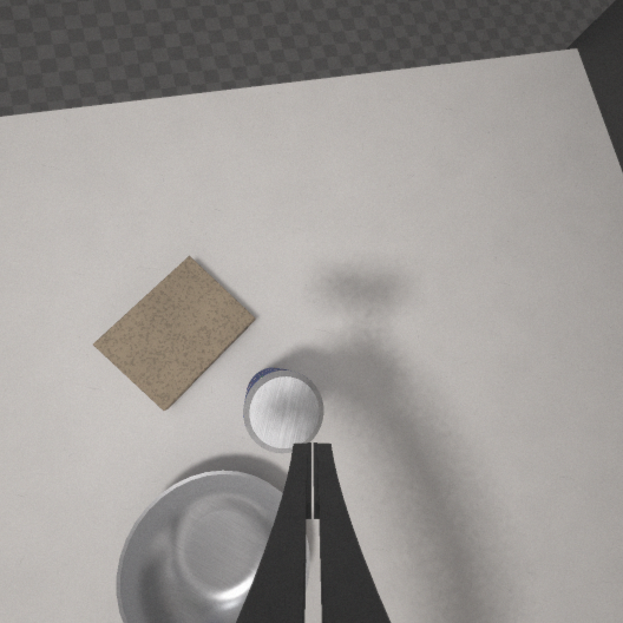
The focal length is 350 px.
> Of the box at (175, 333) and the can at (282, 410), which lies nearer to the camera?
can
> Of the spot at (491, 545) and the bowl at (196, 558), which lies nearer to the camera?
bowl at (196, 558)
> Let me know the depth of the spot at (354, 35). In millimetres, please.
1560
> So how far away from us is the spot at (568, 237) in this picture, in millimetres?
443
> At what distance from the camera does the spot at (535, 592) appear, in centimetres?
37.1
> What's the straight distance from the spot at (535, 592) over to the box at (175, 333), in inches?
18.1
